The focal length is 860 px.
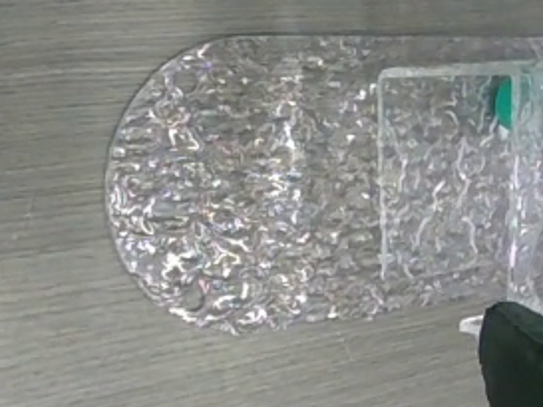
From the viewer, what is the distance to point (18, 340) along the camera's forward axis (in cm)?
30.5

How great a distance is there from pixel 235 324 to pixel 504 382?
0.217m

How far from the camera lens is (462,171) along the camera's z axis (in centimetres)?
38.3

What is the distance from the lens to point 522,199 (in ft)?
0.969

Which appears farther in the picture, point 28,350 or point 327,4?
point 327,4

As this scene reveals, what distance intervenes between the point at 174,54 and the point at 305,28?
57mm

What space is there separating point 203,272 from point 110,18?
10.3 cm

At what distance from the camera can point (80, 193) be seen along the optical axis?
0.309m

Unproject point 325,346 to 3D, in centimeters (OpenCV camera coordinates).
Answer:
(2.2, 6.1, 36.7)

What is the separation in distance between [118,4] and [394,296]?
0.564 ft

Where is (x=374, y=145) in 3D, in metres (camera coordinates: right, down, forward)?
(0.043, -0.024, 0.364)

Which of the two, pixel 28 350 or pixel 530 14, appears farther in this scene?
pixel 530 14

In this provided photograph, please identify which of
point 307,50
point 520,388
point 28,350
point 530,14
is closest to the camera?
point 520,388

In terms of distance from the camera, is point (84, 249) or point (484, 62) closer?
point (84, 249)

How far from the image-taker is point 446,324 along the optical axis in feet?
1.303

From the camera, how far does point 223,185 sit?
13.15 inches

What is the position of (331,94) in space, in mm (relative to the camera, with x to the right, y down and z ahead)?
(24, -44, 352)

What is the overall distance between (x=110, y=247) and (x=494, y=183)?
178mm

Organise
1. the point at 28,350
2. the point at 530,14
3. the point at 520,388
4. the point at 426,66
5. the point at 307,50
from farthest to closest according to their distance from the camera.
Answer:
the point at 530,14 > the point at 426,66 > the point at 307,50 > the point at 28,350 > the point at 520,388

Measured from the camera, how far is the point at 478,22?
0.384 m

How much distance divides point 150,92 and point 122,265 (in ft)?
0.214

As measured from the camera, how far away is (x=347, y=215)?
36.2 centimetres

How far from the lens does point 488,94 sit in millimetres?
381
